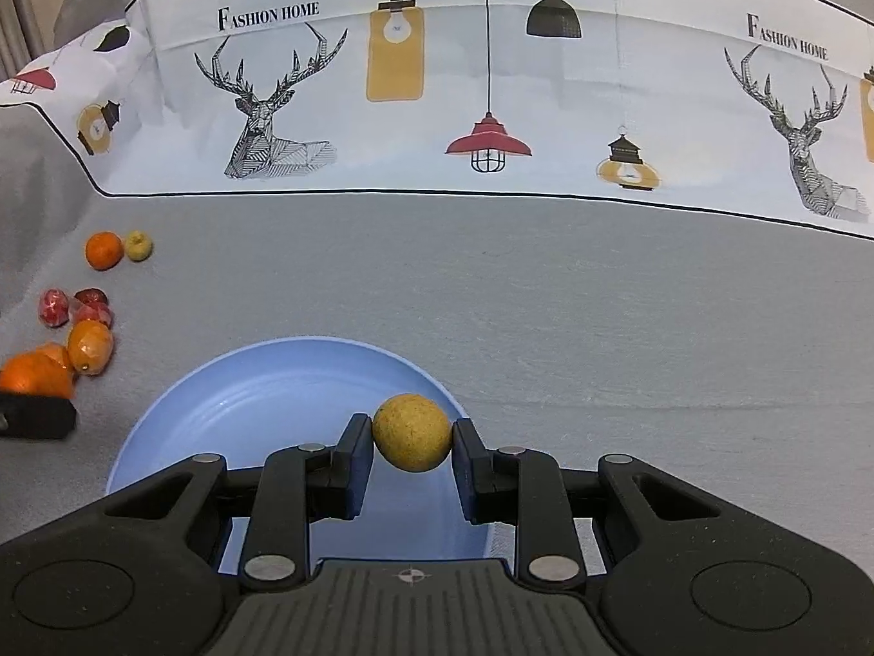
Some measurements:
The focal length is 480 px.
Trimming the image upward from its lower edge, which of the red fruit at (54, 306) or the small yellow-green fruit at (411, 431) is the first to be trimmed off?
the small yellow-green fruit
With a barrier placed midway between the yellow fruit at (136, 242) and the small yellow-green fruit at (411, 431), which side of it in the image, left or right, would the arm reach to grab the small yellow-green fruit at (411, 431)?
right
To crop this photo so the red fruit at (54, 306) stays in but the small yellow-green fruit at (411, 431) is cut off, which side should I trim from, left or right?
right
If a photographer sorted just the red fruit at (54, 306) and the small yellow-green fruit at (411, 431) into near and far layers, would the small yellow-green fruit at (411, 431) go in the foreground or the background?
the foreground
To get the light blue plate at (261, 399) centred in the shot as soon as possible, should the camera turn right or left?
left
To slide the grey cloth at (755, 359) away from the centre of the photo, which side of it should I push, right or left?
left
